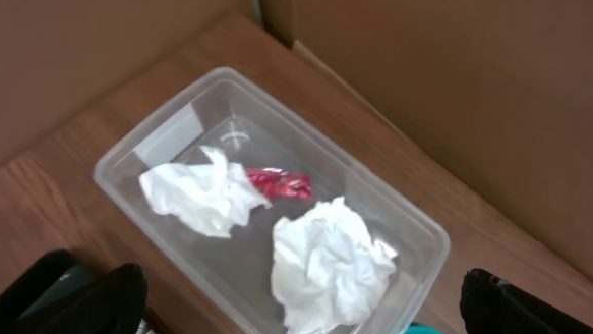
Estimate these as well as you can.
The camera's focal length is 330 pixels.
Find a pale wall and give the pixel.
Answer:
not visible
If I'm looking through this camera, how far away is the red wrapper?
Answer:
~406 millimeters
